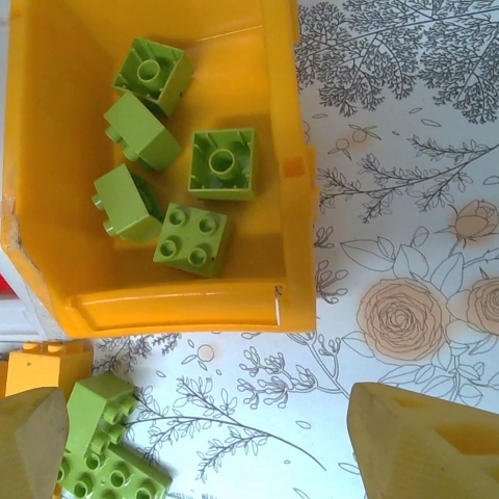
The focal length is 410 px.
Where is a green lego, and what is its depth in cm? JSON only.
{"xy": [148, 145], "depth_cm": 20.1}
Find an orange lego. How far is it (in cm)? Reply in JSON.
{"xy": [46, 364], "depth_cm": 20.4}
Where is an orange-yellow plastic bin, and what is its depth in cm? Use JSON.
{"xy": [248, 41], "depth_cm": 22.7}
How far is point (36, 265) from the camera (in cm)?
16.8
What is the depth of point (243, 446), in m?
0.201
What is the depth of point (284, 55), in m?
0.142
